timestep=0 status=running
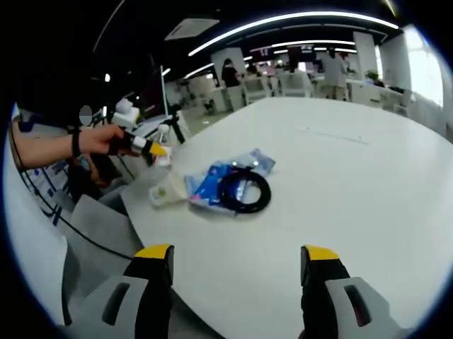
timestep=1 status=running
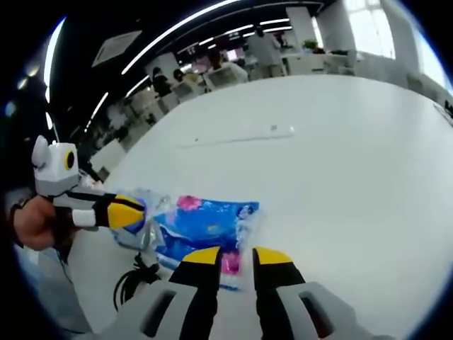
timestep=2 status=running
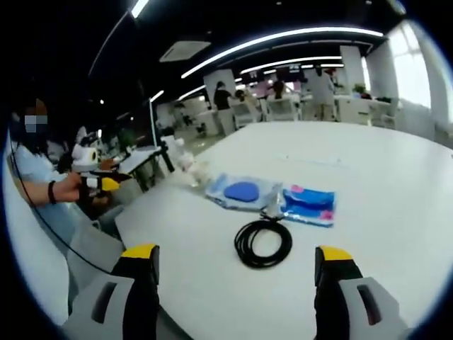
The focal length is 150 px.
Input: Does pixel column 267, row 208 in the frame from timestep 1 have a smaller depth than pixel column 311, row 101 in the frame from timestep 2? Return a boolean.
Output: True
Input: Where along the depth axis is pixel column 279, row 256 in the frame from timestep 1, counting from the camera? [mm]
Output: 87
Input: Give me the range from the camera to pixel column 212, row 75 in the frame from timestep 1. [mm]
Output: 1803
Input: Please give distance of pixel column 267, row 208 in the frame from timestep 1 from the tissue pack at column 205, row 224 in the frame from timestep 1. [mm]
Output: 79
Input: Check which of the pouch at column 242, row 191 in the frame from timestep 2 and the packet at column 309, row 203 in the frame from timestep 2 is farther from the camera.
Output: pouch
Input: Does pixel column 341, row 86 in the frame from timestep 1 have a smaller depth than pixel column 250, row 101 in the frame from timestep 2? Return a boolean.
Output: True
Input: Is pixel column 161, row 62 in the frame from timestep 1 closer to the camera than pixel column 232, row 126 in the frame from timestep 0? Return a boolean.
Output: False
